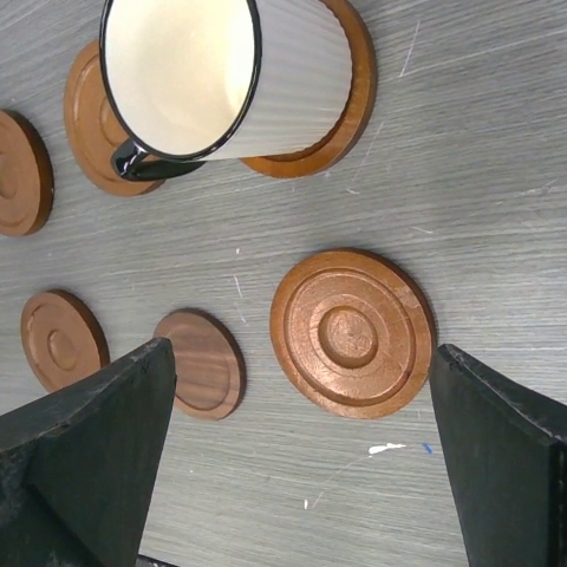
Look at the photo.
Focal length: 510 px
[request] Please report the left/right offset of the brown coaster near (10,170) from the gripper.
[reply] Roughly 10.2 inches to the left for the brown coaster near (10,170).
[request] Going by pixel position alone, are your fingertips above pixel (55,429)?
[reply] Yes.
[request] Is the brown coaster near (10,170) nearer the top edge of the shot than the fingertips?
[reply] Yes.
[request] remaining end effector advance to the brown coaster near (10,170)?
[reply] About 11.1 inches along the axis.
